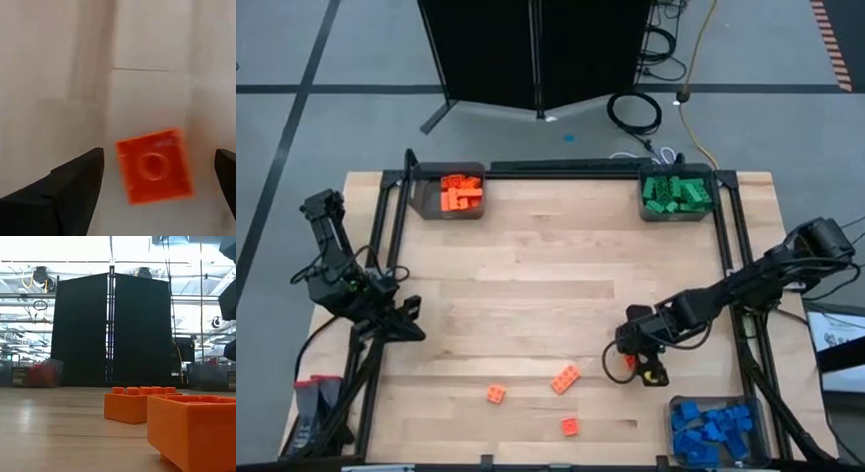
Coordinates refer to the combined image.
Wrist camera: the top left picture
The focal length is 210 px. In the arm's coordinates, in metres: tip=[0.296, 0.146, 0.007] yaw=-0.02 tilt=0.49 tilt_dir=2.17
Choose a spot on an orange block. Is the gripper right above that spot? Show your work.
Orange block: pixel (153, 166)
Where the gripper would land: (163, 154)
Offset right in the image ~ -0.003 m
Offset up in the image ~ -0.005 m
Image right, in the arm's axes = (cos(yaw), sin(yaw)) = (cos(-0.02), sin(-0.02)) = (1.000, -0.020)
Image up, in the arm's axes = (-sin(yaw), cos(yaw)) = (0.020, 1.000)
Move = offset right * image right + offset up * image up = -0.003 * (1.000, -0.020) + (-0.005) * (0.020, 1.000) = (-0.003, -0.005) m
Target = tip + move = (0.296, 0.146) + (-0.003, -0.005) = (0.293, 0.141) m
Length of the move = sqrt((-0.003)**2 + (-0.005)**2) = 0.006 m
Lined up (within 0.02 m)? 0.006 < 0.02, so yes
